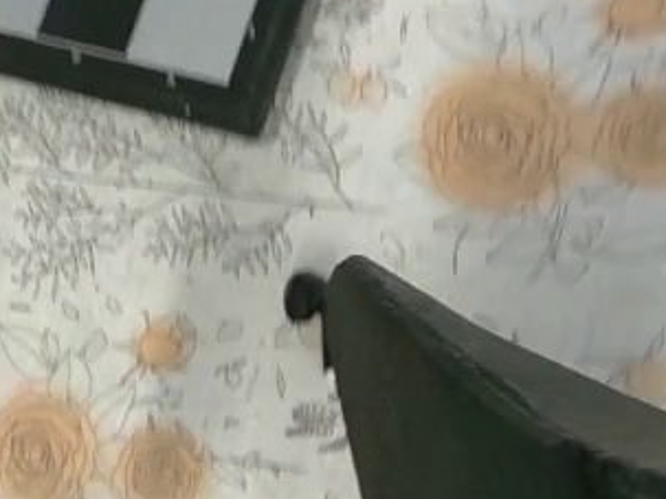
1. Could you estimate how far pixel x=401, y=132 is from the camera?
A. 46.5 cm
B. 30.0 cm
B
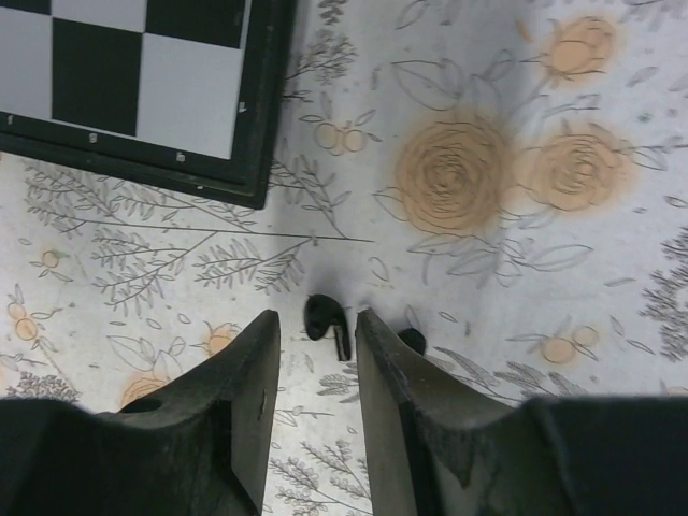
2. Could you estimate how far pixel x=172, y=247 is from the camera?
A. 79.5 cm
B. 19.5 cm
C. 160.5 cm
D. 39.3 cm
B
